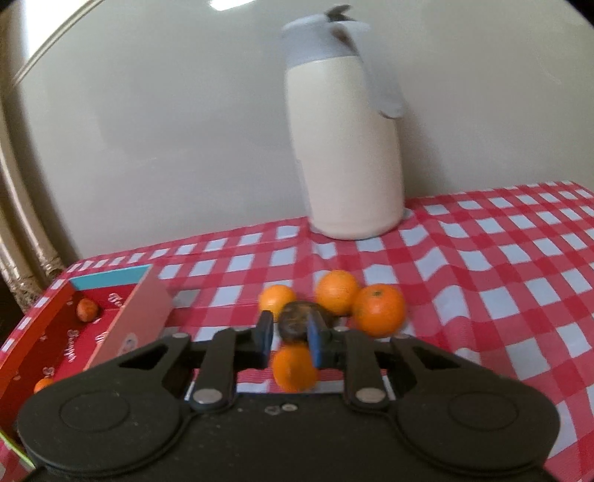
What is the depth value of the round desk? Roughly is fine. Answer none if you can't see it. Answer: none
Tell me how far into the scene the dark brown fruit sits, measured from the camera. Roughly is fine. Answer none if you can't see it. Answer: 20 cm
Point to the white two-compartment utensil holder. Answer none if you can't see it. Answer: none
